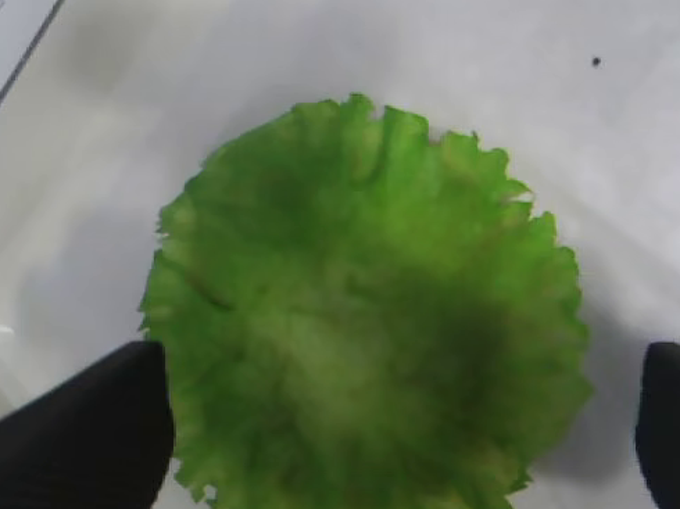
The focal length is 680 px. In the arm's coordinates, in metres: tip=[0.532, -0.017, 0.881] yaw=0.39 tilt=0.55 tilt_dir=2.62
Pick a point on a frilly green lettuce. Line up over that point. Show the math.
Frilly green lettuce: at (365, 343)
Where the gripper would land: (466, 388)
Offset right in the image ≈ -0.024 m
Offset up in the image ≈ 0.009 m
Image right, in the arm's axes = (cos(yaw), sin(yaw)) = (cos(0.39), sin(0.39)) = (0.925, 0.380)
Image up, in the arm's axes = (-sin(yaw), cos(yaw)) = (-0.380, 0.925)
Move = offset right * image right + offset up * image up = -0.024 * (0.925, 0.380) + 0.009 * (-0.380, 0.925) = (-0.026, -0.001) m
Target = tip + move = (0.532, -0.017) + (-0.026, -0.001) = (0.506, -0.018) m
Distance to move = sqrt((-0.026)^2 + (-0.001)^2) = 0.026 m
Lined up before the move (within 0.02 m)? 0.026 >= 0.02, so no
